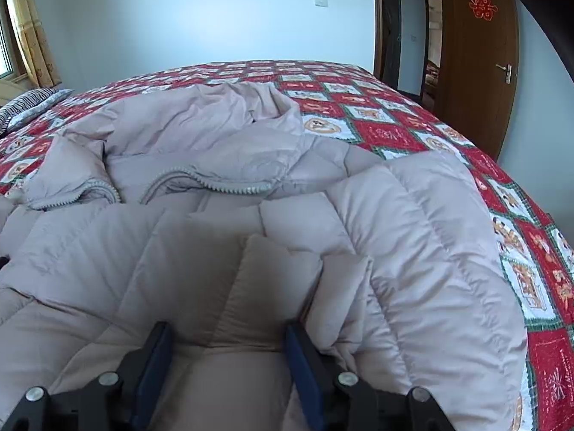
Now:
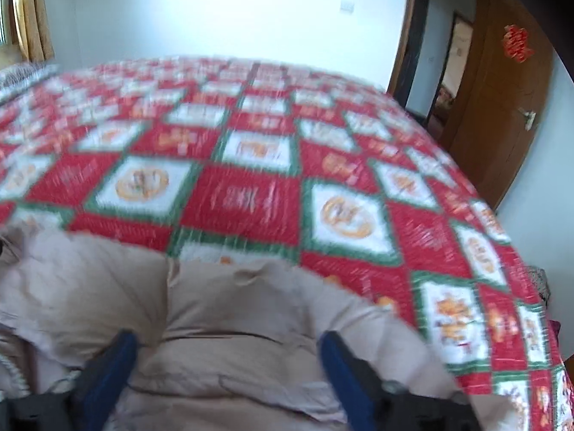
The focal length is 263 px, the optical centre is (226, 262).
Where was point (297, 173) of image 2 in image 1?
hidden
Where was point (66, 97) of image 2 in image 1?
[93, 105]
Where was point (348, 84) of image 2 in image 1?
[328, 67]
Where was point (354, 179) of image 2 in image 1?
[327, 112]
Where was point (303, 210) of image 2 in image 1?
hidden
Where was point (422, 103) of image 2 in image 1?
[413, 83]
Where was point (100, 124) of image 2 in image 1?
hidden
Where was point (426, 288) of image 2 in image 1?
[386, 152]
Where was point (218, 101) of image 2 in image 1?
hidden
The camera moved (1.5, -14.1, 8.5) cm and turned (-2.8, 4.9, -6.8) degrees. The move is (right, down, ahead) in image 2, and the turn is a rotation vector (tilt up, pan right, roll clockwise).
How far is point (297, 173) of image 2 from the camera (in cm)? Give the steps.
In image 1: hidden, so can't triangulate
Estimated depth: about 25.5 cm
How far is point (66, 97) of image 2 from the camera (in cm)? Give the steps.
In image 1: (93, 105)
Lens distortion: too large to triangulate
Estimated depth: about 50.4 cm
